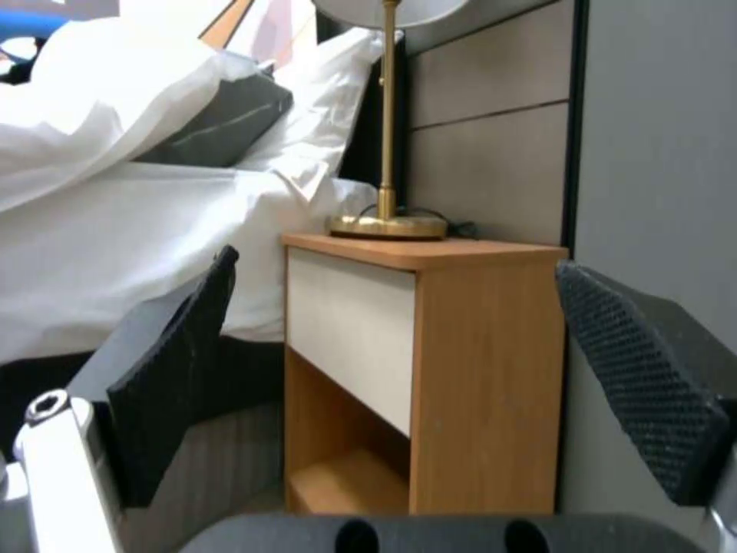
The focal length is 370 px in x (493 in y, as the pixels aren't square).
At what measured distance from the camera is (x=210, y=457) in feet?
2.267

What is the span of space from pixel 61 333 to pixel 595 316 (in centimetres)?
60.2

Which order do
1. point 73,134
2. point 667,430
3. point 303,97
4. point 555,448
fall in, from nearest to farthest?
point 667,430
point 73,134
point 555,448
point 303,97

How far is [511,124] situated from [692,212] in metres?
0.294

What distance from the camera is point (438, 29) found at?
0.794 meters

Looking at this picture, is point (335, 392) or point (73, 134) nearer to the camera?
point (73, 134)

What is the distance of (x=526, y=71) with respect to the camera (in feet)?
2.160

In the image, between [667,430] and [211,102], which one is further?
[211,102]

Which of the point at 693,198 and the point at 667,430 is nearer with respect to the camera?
the point at 667,430

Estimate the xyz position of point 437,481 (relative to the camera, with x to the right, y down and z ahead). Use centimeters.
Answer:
(8.0, 18.3, 44.4)

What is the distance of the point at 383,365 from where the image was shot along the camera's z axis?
18.24 inches

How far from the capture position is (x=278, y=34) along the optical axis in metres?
1.149

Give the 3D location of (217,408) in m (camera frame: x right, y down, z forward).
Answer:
(-0.277, 0.182, 0.680)

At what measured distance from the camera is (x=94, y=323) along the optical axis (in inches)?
19.71

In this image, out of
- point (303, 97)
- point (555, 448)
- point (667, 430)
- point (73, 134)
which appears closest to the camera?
point (667, 430)

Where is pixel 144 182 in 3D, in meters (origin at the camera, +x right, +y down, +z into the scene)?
(-0.336, -0.104, 0.555)

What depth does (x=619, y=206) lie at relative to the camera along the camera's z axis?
0.564m

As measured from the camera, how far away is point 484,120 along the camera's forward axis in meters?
0.726

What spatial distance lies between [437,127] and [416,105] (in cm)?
7.7

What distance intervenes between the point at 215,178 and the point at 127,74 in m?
0.162

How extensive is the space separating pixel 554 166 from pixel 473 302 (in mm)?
307

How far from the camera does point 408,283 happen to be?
0.416 metres

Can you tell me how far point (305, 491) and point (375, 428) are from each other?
22.2cm
